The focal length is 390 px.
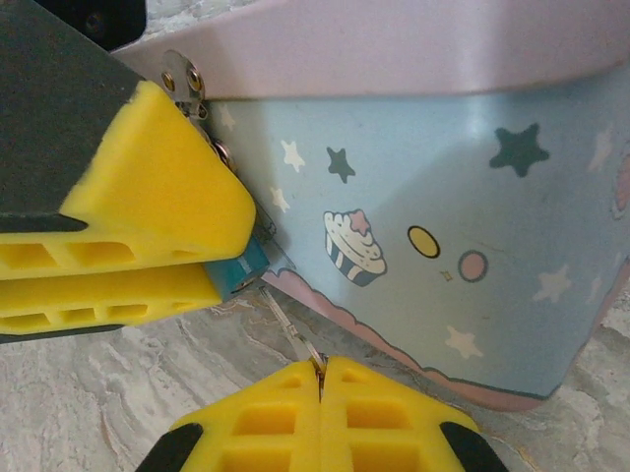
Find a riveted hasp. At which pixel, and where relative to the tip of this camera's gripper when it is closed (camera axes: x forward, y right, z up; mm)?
[182,79], offset (15, -39, 80)

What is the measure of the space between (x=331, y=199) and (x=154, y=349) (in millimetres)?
153

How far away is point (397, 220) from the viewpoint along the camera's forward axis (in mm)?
80

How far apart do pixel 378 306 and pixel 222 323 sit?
11.7cm

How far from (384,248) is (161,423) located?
146 mm

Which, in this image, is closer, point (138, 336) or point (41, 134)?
point (41, 134)

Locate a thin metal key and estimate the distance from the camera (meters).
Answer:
(292, 334), 0.171 meters

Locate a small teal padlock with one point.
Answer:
(248, 270)

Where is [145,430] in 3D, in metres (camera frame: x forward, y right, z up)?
(0.172, -0.078, -0.088)

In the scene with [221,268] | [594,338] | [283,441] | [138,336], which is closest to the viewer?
[283,441]

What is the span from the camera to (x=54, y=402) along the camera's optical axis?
0.653 feet

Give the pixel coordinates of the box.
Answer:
(433, 246)

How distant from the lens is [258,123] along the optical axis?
0.319 feet

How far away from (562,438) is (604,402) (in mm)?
18

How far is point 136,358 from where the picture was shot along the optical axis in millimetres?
198

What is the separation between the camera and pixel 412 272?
0.083 m

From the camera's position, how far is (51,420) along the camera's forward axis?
19.3 centimetres

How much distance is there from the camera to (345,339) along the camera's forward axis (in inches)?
6.52

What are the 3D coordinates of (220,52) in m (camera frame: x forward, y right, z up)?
(0.091, -0.023, 0.043)

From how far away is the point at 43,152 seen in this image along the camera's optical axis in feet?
0.205
